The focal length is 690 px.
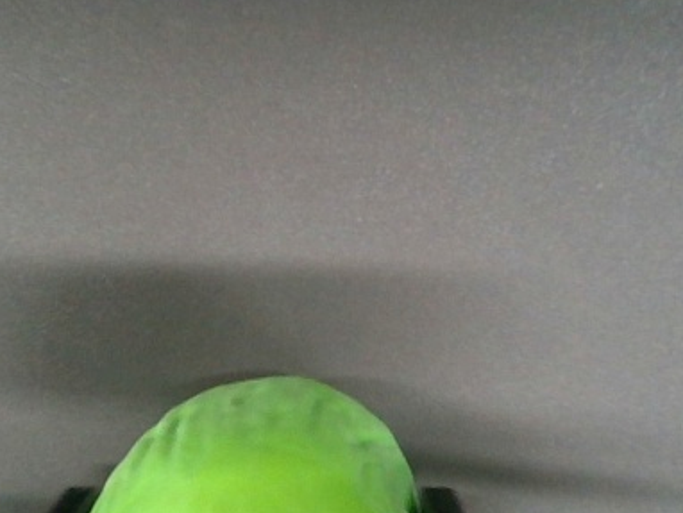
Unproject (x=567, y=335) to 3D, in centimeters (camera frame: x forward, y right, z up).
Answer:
(15.5, 4.9, -1.7)

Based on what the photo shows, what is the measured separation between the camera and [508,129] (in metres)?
0.15

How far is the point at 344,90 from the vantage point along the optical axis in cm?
15.1

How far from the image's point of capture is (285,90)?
150 millimetres

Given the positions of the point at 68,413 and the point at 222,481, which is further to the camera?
the point at 68,413

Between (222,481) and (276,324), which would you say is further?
(276,324)

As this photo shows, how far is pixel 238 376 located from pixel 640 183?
97mm

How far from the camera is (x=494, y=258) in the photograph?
0.503 feet

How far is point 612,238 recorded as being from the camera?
0.502 feet

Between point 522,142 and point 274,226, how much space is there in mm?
56

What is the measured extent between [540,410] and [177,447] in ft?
0.27

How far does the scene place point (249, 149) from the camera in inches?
5.96

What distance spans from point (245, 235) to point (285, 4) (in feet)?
0.17

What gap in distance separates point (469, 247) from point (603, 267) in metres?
0.03

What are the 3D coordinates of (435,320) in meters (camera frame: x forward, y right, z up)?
(0.154, 0.020, -0.014)

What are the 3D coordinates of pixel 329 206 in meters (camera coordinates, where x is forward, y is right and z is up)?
(0.152, -0.003, 0.011)

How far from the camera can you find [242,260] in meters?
0.15

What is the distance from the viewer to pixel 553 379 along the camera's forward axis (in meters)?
0.15

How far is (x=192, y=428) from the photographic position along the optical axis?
0.12 m

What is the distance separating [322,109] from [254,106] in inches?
0.58

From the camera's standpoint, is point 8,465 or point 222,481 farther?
point 8,465
